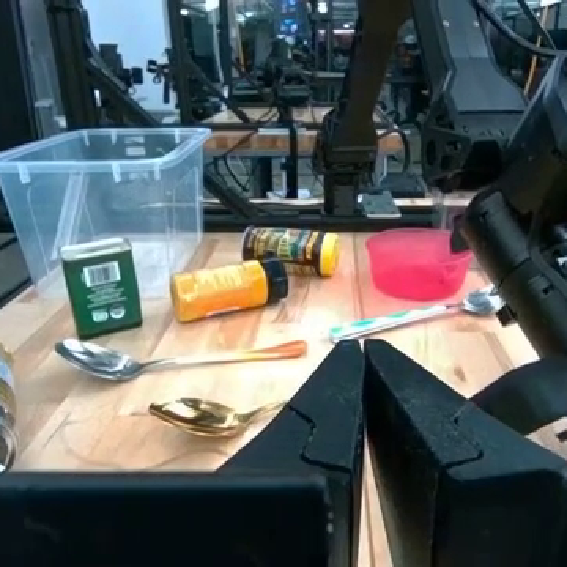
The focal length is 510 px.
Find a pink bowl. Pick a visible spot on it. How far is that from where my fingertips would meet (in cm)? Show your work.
Where the fingertips would meet: pixel (376, 367), depth ≈ 10.9 cm
Pink bowl: pixel (418, 273), depth ≈ 52.8 cm
Ahead = object depth - fingertip depth = 52.8 - 10.9 = 41.9 cm
Right of the fingertips ≈ 8.3 cm
Down from the fingertips ≈ -2.6 cm
Distance = √(ahead² + right² + down²) = √(41.9² + 8.3² + (-2.6)²) = 42.8 cm
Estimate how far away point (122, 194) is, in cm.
49.8
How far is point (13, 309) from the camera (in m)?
0.522
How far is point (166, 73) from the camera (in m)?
2.466
